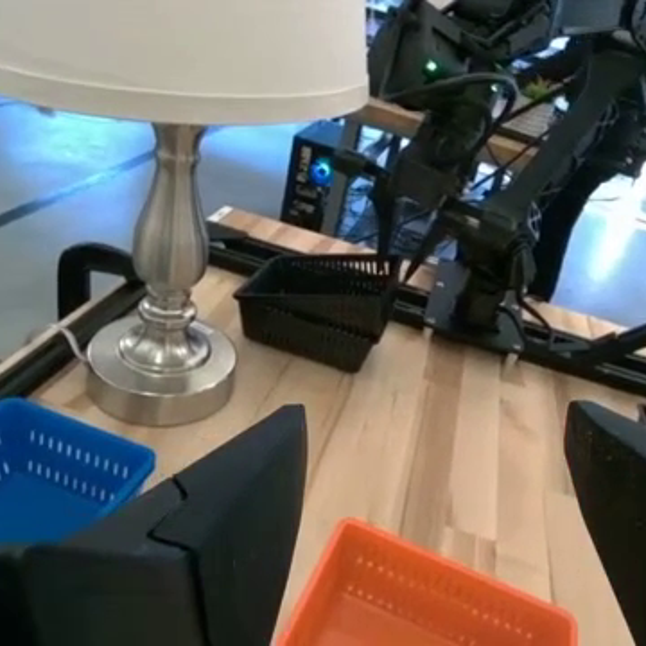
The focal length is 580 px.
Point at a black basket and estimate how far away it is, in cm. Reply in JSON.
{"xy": [314, 298], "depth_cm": 60.0}
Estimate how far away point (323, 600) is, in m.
0.355
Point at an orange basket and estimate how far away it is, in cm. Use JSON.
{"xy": [390, 594], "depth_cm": 37.8}
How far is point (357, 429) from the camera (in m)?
0.550
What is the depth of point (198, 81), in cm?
31.7
